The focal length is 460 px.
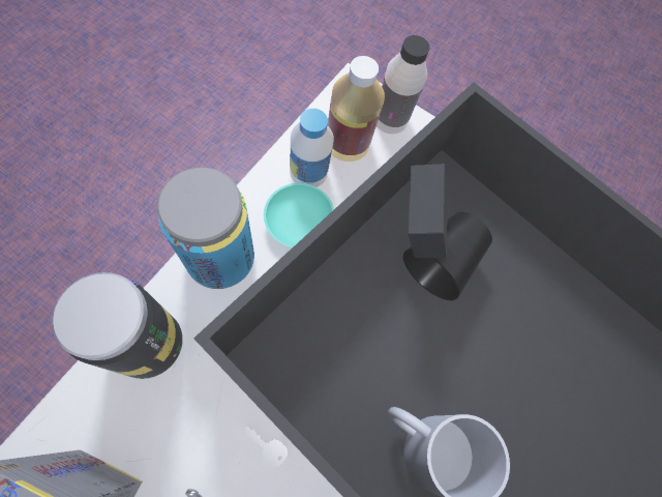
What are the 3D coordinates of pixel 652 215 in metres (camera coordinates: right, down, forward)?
(0.956, -0.097, 1.372)

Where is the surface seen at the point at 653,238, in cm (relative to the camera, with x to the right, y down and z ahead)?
(33.1, -1.0, 47.4)

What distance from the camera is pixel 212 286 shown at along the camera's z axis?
20.06 inches

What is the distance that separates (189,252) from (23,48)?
1.38 m

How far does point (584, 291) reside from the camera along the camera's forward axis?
1.855 feet

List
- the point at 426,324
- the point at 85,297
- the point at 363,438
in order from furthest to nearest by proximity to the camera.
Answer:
the point at 426,324, the point at 363,438, the point at 85,297

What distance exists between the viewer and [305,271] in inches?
19.76

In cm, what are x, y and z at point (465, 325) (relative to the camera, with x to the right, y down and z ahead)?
(15.7, 9.0, 53.6)

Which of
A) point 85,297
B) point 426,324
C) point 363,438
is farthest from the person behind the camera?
point 426,324

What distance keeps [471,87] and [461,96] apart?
0.059 ft

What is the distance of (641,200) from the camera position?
1.39 metres

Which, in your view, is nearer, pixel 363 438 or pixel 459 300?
pixel 363 438

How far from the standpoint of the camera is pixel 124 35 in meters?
1.42

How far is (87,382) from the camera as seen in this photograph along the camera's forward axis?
1.569ft

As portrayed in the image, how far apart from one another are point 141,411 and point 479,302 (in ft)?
1.29

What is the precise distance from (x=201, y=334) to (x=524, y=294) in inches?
15.06

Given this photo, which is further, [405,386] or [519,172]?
[519,172]

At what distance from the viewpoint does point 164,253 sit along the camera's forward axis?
3.899 feet

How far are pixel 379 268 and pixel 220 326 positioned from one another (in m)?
0.22

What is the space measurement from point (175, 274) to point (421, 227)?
11.21 inches

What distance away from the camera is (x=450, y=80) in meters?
1.48

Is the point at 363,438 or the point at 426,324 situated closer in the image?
the point at 363,438

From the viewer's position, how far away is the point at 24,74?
4.386ft
